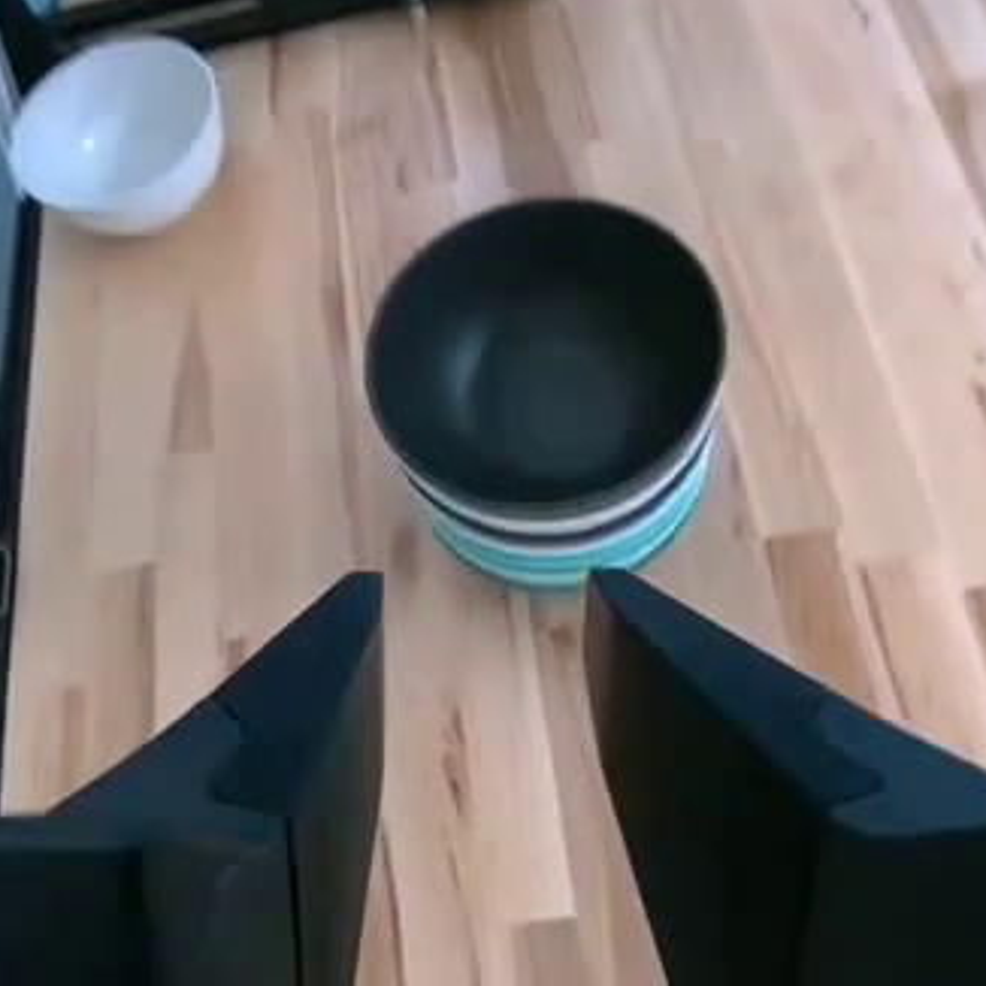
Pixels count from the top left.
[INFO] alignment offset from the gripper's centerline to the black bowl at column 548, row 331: 6.0 cm to the right, 6.1 cm down
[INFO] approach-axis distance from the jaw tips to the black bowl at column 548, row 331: 37.3 cm
